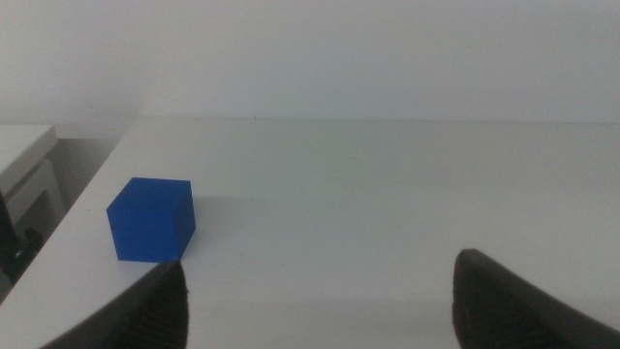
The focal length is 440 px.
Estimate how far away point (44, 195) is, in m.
0.616
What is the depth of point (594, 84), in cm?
61.2
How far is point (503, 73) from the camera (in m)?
0.603
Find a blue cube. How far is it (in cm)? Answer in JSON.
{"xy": [151, 207], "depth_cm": 34.4}
